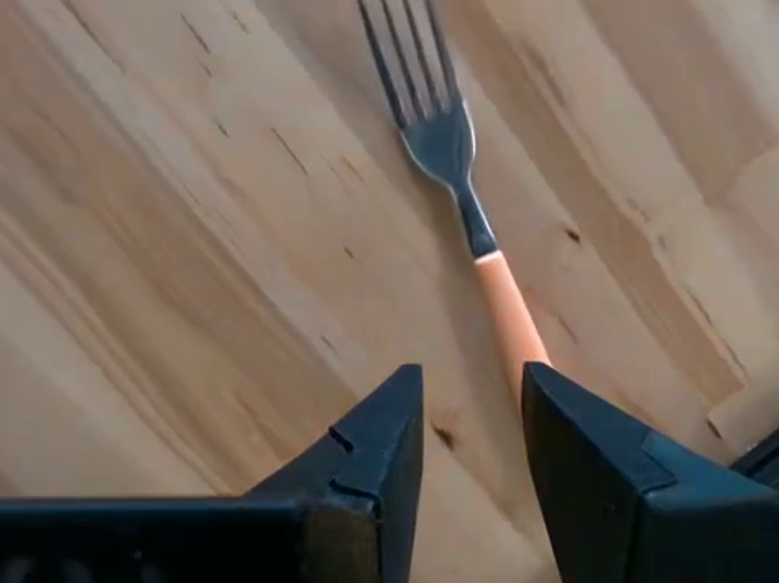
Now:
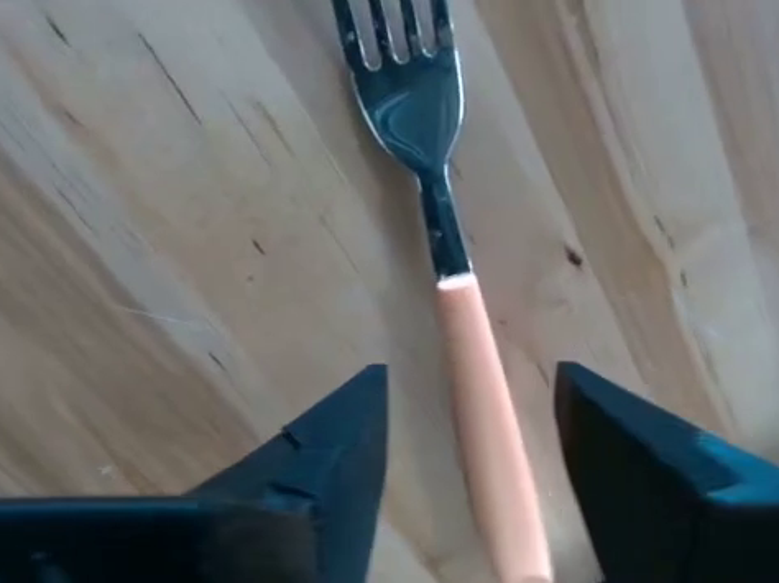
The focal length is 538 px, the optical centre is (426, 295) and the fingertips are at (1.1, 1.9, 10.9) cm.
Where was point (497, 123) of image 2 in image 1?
[499, 151]
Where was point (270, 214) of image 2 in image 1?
[354, 231]
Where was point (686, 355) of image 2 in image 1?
[679, 303]
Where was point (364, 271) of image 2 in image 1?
[422, 262]
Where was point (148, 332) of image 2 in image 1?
[280, 325]
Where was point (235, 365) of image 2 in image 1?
[339, 343]
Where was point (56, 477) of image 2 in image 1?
[220, 444]
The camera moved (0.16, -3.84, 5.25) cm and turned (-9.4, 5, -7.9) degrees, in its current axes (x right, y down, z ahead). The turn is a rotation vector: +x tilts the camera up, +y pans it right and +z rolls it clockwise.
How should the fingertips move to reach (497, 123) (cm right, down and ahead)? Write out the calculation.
Same point in image 1: (499, 151)
Lens distortion: small
Without the rotation = (499, 151) rotated by (9.4, -5, 7.9) degrees = (481, 62)
Shift in y = 62 - 123 = -61 px
Pixels from centre = 62 - 295 = -233 px
Depth = (focal length × move down - pixels from centre × move ahead) / shift = (538 × (-3.84) - (-233) × 5.25) / (-61) = (-2065.92 - (-1223.25)) / (-61) = -842.67 / (-61) = 13.8 cm
Right of the camera = (x - centre x) × depth / focal length = (497 - 426) × 13.8 / 538 = 1.8 cm
Down from the camera = (y - centre y) × depth / focal length = (123 - 295) × 13.8 / 538 = -4.4 cm
Offset = (right, down, depth) - fingertips = (1.8, -4.4, 13.8) - (1.1, 1.9, 10.9) = (0.7, -6.3, 2.9) cm
Would closing now pinch that exact spot? no
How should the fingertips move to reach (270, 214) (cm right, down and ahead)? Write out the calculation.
Same point in image 1: (354, 231)
Lens distortion: small
Without the rotation = (354, 231) rotated by (9.4, -5, 7.9) degrees = (318, 124)
Shift in y = 124 - 214 = -90 px
Pixels from centre = 124 - 295 = -171 px
Depth = (focal length × move down - pixels from centre × move ahead) / shift = (538 × (-3.84) - (-171) × 5.25) / (-90) = (-2065.92 - (-897.75)) / (-90) = -1168.17 / (-90) = 13.0 cm
Right of the camera = (x - centre x) × depth / focal length = (270 - 426) × 13.0 / 538 = -3.8 cm
Down from the camera = (y - centre y) × depth / focal length = (214 - 295) × 13.0 / 538 = -2.0 cm
Offset = (right, down, depth) - fingertips = (-3.8, -2.0, 13.0) - (1.1, 1.9, 10.9) = (-4.9, -3.9, 2.1) cm
Would closing now pinch that exact spot? no
